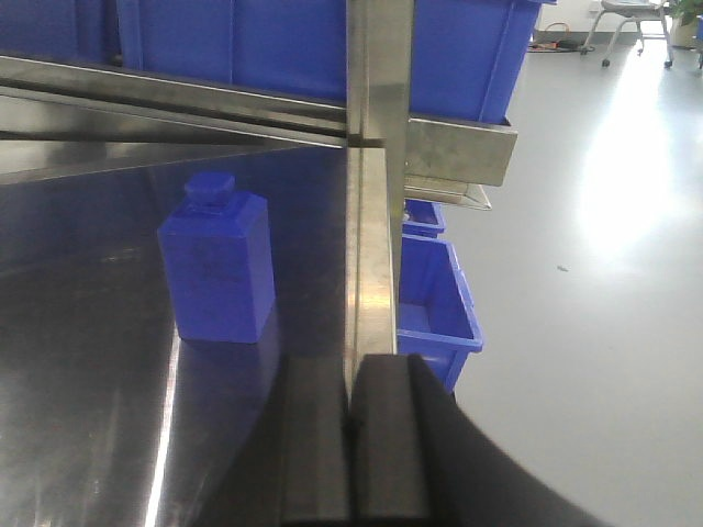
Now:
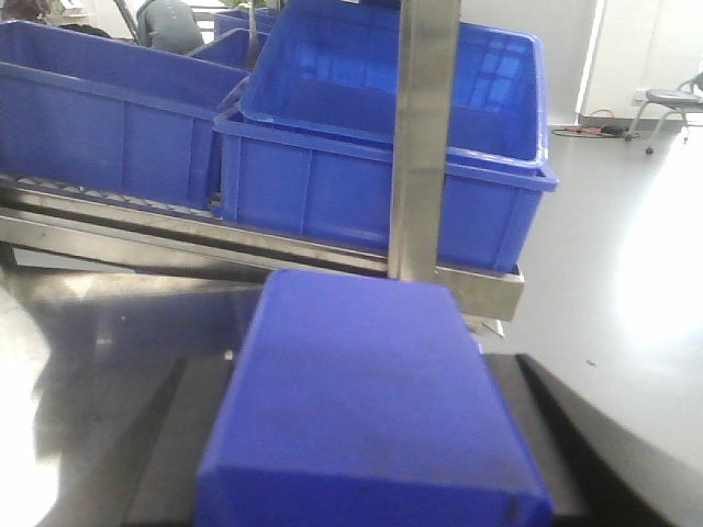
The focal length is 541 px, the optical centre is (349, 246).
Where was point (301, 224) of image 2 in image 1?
[230, 71]
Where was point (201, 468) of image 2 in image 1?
on the gripper
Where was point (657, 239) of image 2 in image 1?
[620, 147]
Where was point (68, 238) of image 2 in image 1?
out of view
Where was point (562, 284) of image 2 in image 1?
[528, 194]
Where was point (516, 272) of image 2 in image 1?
[506, 124]
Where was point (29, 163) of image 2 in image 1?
out of view
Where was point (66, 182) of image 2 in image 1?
out of view
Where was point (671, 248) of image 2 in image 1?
[634, 154]
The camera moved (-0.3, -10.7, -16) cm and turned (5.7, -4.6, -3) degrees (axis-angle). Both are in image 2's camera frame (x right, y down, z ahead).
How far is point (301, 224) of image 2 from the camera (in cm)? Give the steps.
In image 1: (230, 71)
Lens distortion: small
Corrected for the turn = (230, 71) rotated by (-5.7, 4.6, 3) degrees = (285, 126)
Disparity in y = 126 − 224 = -98 px
Pixels from centre = 126 − 246 = -120 px
Depth = (focal length × move down − pixels from centre × move ahead) ÷ disparity = (541 × (-10.7) − (-120) × (-16)) ÷ (-98) = (-5788.7 − 1920) ÷ (-98) = -7708.7 ÷ (-98) = 78.7 cm
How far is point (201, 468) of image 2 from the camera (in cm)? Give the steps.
In image 1: it moves with the camera, so can't triangulate
Depth ≈ 7.0 cm
